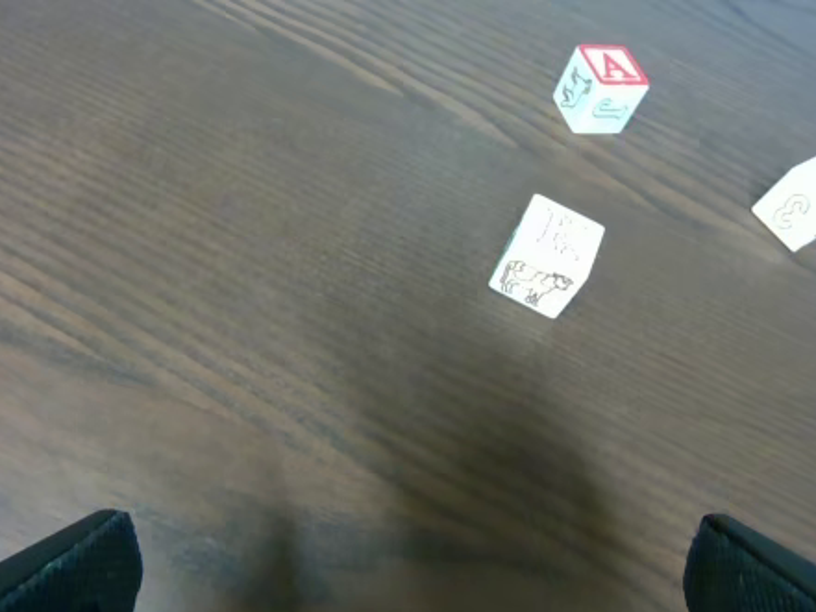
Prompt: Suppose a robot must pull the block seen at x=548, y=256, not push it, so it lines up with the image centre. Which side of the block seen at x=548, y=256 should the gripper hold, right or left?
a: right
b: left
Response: b

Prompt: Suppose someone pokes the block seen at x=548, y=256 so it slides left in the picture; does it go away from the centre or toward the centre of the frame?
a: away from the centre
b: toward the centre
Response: b

